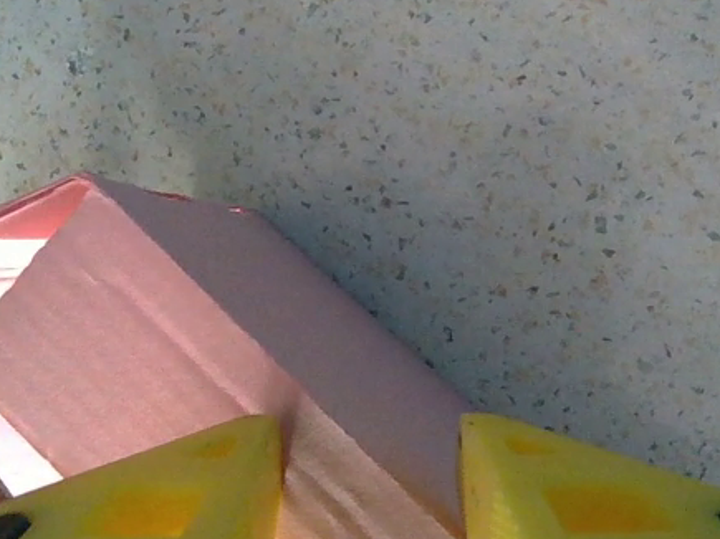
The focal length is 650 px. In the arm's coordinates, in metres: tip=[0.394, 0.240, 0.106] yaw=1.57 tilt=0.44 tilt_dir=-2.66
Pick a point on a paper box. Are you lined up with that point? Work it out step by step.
Paper box: at (136, 316)
Where the gripper would land: (367, 447)
Gap right in the picture ≈ -0.035 m
Gap up in the picture ≈ 0.019 m
Picture right, in the arm's axes = (cos(yaw), sin(yaw)) = (cos(1.57), sin(1.57)) = (0.001, 1.000)
Picture up, in the arm's axes = (-sin(yaw), cos(yaw)) = (-1.000, 0.001)
Move = gap right × picture right + gap up × picture up = -0.035 × (0.001, 1.000) + 0.019 × (-1.000, 0.001) = (-0.019, -0.035) m
Goal = tip + move = (0.394, 0.240) + (-0.019, -0.035) = (0.375, 0.205) m
Length of the move = √((-0.019)² + (-0.035)²) = 0.040 m
Lined up (within 0.02 m)? 0.040 ≥ 0.02, so no
